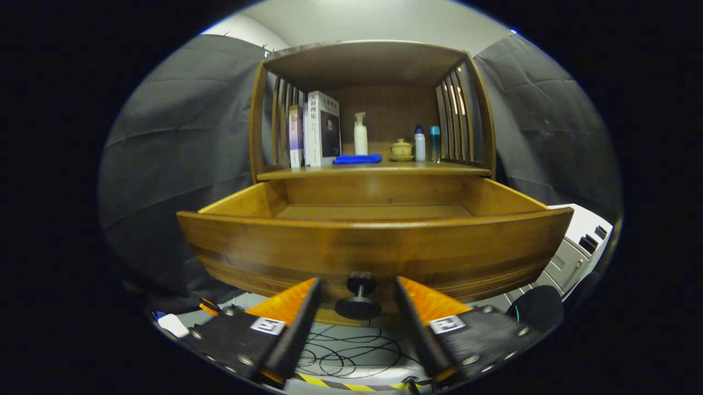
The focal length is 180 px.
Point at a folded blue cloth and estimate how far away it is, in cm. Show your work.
Pixel: (358, 158)
Edge pixels: (334, 160), (381, 159)
Size in the image = sqrt((381 - 334)^2 + (160 - 159)^2) = 47 px
Physical size ≈ 14.6 cm
Depth = focal length * physical size / size in the image = 180 * 14.6 / 47 = 55.9 cm
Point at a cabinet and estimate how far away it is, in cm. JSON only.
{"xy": [373, 109], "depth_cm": 60.3}
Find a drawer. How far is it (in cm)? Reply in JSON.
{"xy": [373, 247], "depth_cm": 13.5}
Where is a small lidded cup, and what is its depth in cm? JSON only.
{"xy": [401, 149], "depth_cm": 53.0}
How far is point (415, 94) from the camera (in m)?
0.555
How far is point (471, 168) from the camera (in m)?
0.343
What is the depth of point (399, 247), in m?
0.133
